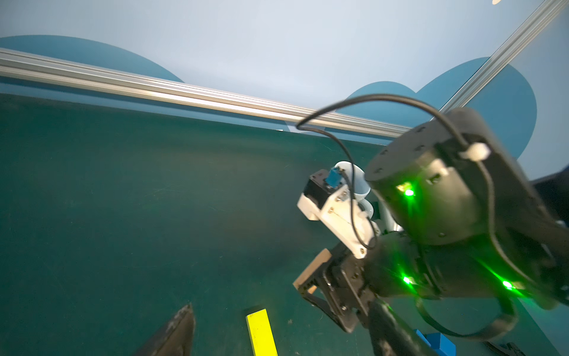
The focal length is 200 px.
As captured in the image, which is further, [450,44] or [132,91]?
[450,44]

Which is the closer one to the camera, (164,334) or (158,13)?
(164,334)

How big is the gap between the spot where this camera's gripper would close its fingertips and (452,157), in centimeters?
11.5

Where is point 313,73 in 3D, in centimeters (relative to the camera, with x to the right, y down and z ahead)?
(8.2, -28.6, 49.9)

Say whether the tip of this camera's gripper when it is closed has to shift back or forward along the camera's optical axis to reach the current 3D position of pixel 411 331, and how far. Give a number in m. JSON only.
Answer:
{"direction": "back", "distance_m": 0.022}

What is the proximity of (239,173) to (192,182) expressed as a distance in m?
0.099

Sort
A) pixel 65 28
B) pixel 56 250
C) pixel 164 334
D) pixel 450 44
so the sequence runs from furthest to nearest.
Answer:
pixel 450 44 → pixel 65 28 → pixel 56 250 → pixel 164 334

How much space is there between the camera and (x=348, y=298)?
183 mm

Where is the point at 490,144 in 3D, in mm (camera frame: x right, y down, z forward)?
(104, -24, 99)

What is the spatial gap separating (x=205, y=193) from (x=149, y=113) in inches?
9.47

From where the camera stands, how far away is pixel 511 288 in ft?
0.368

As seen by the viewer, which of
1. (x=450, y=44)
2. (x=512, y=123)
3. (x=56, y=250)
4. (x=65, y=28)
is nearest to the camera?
(x=56, y=250)

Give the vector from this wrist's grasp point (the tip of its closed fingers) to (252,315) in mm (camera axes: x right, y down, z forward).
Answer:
(-41, 112, 199)

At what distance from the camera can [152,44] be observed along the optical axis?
38.1 cm

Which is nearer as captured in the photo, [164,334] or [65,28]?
[164,334]

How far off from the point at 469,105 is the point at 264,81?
26.15 inches

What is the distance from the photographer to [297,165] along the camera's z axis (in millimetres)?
525

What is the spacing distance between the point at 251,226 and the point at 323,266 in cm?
20.3

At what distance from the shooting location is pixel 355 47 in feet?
1.552

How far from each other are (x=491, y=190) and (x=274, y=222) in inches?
13.12

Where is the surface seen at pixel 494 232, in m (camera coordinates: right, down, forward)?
(0.106, 0.016, 0.099)

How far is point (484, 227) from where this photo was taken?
0.097 metres

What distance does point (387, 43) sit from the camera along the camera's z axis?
1.582 ft

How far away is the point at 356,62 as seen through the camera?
1.640 feet

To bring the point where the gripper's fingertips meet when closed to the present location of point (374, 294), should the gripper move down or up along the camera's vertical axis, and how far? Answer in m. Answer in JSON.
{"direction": "down", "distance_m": 0.035}

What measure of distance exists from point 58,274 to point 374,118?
789 mm

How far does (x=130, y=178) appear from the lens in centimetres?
36.0
